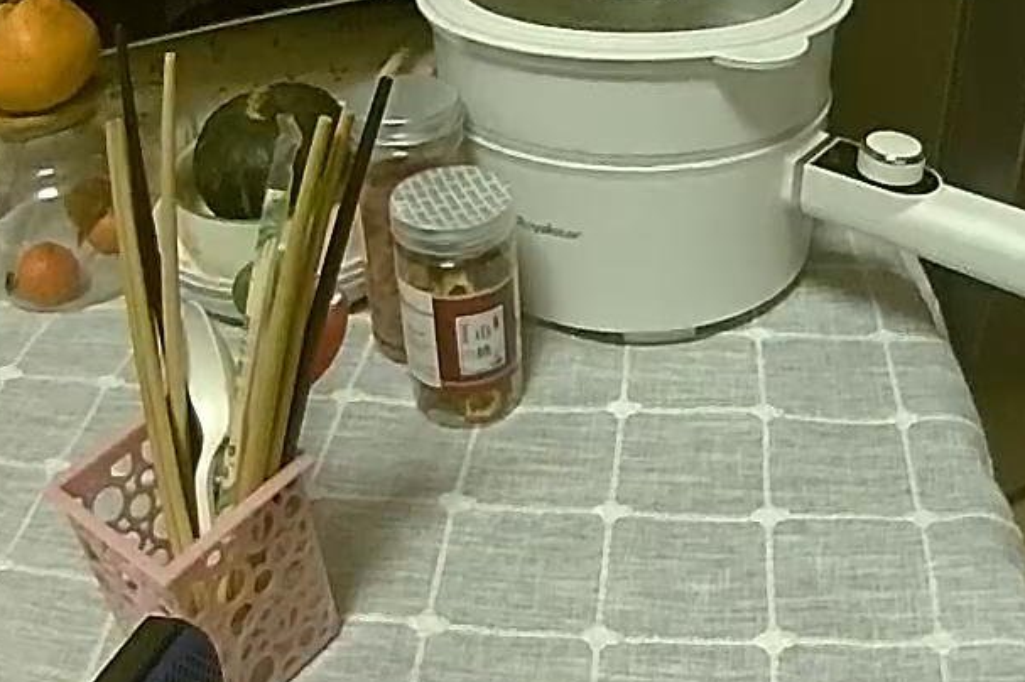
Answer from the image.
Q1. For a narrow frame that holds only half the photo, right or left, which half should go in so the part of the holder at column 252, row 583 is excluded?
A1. right

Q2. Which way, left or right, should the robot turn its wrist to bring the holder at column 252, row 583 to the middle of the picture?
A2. left

